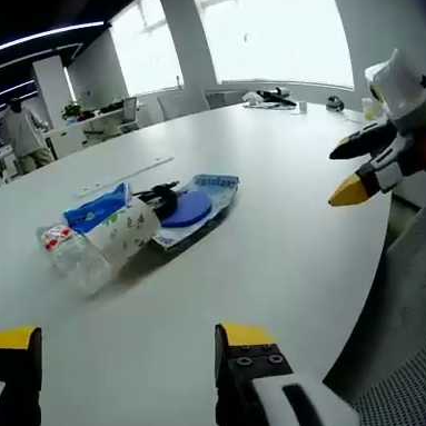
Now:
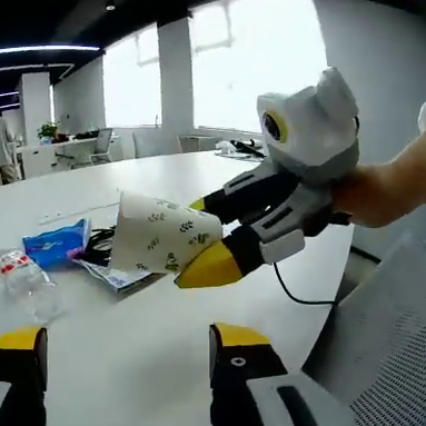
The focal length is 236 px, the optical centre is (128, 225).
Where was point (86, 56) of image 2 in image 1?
[92, 32]
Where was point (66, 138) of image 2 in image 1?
[91, 114]
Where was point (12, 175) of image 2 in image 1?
[46, 157]
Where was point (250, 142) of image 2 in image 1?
[277, 91]
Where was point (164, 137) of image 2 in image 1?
[189, 97]
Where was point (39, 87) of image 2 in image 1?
[53, 71]
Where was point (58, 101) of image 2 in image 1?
[75, 81]
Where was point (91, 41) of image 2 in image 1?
[94, 17]
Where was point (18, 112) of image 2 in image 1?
[38, 99]
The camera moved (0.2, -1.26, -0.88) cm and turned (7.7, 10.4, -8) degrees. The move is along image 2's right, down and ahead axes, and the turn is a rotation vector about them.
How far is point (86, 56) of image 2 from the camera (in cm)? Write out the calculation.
In image 1: (92, 32)
Lens distortion: too large to triangulate
Depth by eye ≈ 434.2 cm
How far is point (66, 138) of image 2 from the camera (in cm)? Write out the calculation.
In image 1: (91, 114)
Lens distortion: too large to triangulate
Depth by eye ≈ 347.7 cm
